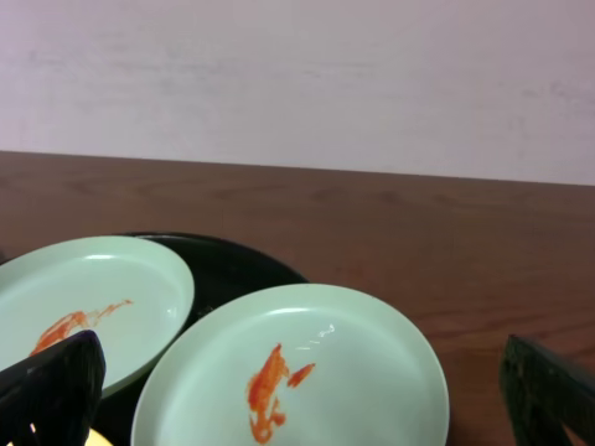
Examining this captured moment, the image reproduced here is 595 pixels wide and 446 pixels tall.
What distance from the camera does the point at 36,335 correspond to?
0.305 m

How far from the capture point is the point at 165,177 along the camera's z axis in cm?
56.9

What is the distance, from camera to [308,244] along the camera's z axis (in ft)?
1.436

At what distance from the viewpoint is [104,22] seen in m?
0.525

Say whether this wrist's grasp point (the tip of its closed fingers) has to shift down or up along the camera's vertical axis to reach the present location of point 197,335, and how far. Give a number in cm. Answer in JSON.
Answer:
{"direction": "down", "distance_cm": 4.6}

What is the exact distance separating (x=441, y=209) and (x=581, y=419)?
1.546ft

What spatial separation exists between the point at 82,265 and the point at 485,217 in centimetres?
45.9

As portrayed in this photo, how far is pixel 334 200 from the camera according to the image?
52.9 centimetres

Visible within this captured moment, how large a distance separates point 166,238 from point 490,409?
0.319 metres

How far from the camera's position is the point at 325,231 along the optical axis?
46.4cm

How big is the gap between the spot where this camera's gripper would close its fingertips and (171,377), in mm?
201

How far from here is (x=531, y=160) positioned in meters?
0.589

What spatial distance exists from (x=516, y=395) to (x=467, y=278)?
0.333 metres

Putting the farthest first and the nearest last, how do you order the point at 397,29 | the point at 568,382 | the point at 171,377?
the point at 397,29 > the point at 171,377 > the point at 568,382

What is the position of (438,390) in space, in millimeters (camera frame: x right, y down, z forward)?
(82, 98, 234)

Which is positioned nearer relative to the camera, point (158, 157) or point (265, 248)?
point (265, 248)

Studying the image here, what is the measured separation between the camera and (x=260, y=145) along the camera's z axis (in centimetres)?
60.3

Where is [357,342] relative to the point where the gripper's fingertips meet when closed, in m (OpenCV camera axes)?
(0.043, 0.050, 0.190)

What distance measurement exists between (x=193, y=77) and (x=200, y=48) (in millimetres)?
39

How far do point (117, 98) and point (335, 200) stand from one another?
1.147 ft

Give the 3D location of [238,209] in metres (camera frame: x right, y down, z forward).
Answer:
(-0.072, -0.016, 0.497)

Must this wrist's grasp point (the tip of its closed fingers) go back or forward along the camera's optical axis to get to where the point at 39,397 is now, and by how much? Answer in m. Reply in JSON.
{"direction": "back", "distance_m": 0.021}

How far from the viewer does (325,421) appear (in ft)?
0.803

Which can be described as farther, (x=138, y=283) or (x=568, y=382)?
(x=138, y=283)

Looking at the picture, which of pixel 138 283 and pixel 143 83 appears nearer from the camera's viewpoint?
pixel 138 283

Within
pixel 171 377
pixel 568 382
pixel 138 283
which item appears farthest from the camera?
pixel 138 283

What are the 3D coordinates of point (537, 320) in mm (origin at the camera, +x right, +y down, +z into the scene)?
(210, 85, 350)
